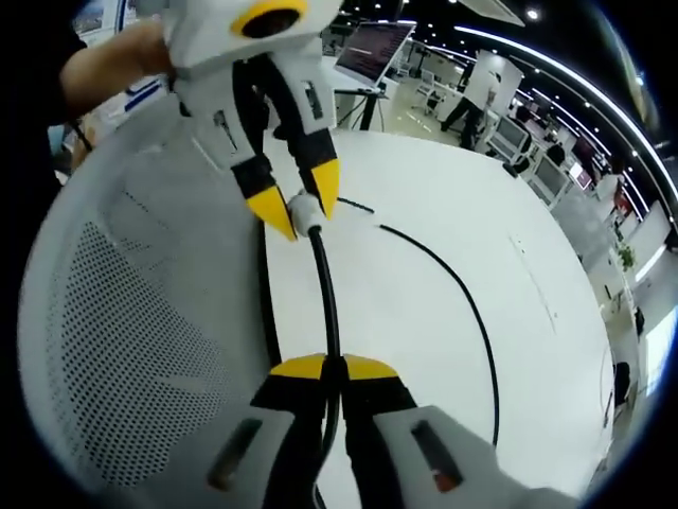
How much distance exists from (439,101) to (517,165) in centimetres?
224.3

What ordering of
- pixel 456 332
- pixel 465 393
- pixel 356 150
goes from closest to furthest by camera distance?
pixel 465 393, pixel 456 332, pixel 356 150

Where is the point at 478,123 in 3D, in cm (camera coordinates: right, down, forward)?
(217.6, -208.6, 252.5)

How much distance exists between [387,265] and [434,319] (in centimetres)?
10.9

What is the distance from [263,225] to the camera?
1.137 feet

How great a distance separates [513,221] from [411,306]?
50.0cm

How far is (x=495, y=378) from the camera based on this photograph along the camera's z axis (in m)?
0.248

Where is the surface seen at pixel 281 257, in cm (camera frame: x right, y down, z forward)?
(-8.1, 0.0, 30.9)

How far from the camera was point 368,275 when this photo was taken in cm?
31.8

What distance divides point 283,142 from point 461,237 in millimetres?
465

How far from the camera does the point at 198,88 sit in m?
0.073

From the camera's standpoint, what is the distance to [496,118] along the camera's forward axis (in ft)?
7.091

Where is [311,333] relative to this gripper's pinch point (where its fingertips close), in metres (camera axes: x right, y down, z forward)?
(-0.036, 0.029, 0.130)

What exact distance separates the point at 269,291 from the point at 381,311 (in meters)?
0.154

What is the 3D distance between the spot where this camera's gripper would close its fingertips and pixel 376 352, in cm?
14.7

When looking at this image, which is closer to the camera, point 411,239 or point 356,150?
point 411,239

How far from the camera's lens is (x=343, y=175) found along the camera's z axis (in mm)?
447

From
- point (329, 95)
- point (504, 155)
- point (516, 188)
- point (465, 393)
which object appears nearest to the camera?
point (329, 95)

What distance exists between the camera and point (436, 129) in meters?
3.081

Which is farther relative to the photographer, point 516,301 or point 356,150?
point 356,150

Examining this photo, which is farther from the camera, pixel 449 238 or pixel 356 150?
pixel 356 150

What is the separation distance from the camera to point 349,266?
32.0 cm

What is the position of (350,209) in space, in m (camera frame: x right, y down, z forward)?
(0.020, -0.084, 0.388)

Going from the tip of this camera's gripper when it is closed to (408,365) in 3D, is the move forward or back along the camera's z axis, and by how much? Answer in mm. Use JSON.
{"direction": "forward", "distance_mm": 124}

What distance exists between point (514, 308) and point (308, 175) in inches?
17.26

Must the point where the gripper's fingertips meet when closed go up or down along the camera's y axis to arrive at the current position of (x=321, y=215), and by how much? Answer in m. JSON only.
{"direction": "up", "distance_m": 0.087}

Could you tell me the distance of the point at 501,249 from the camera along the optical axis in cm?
41.8
